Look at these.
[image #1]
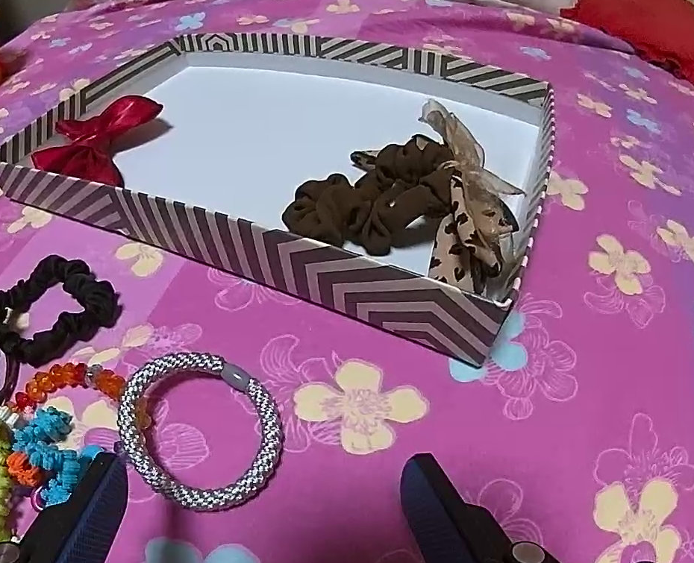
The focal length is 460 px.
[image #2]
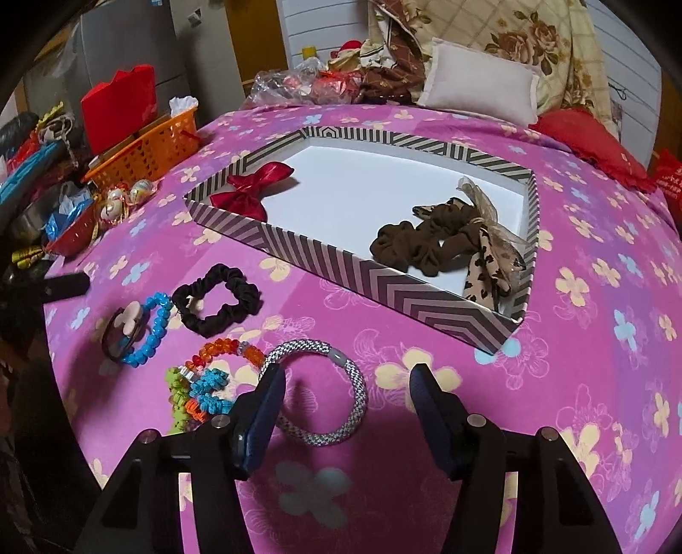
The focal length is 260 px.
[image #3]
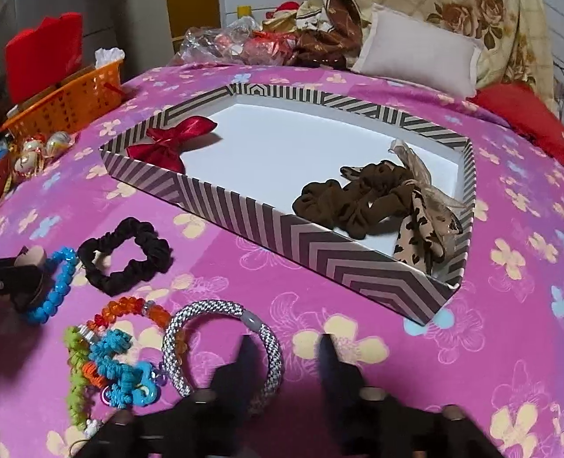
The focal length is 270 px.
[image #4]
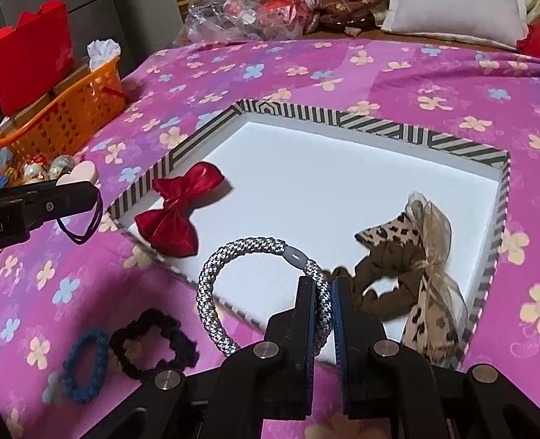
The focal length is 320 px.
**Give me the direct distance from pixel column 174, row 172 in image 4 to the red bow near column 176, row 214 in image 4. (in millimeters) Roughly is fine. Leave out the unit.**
79

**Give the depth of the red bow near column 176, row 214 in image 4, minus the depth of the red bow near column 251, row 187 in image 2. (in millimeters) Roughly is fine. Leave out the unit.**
42

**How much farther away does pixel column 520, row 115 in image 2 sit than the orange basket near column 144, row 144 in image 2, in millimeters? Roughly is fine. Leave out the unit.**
149

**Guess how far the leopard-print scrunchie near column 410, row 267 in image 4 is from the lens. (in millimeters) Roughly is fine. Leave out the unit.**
185

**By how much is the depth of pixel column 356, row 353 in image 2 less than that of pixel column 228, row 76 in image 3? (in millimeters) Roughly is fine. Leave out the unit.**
435

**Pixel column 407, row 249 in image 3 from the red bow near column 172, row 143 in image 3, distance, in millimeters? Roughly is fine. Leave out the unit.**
236

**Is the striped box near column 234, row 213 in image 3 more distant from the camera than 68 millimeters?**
Yep.

